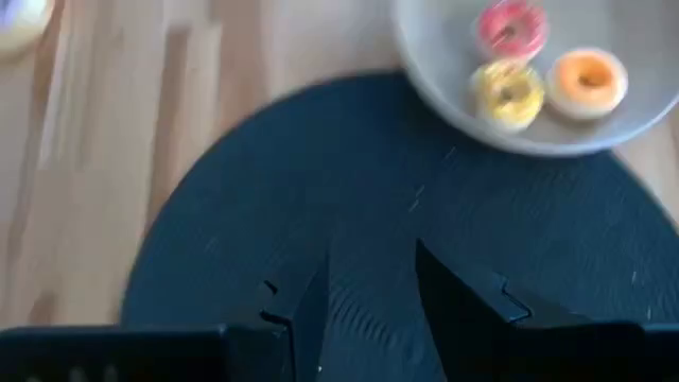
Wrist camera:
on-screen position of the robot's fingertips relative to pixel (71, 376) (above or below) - above
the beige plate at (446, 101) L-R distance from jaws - 5.1 centimeters right
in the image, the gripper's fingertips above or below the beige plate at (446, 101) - below
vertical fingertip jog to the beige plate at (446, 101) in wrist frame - 3.4 centimeters up
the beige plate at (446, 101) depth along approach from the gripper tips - 12.2 centimeters
